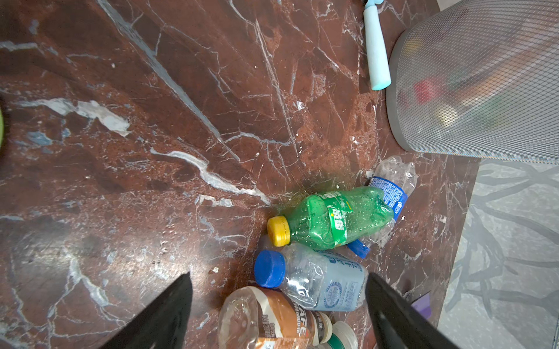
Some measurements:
1. To measure how far the blue-capped bottle at pixel (321, 280) is from the gripper, holding the tape's zero end at the blue-capped bottle at pixel (321, 280), which way would the tape run as seen from the camera, left or right?
left
2. If you rotated this photo by 180 degrees, would the blue-capped bottle at pixel (321, 280) be the lower of the two, compared with the green bottle at pixel (334, 217)?
no
3. If the green bottle at pixel (334, 217) were slid right in the camera's view with the gripper held still, would the two get closer?
no
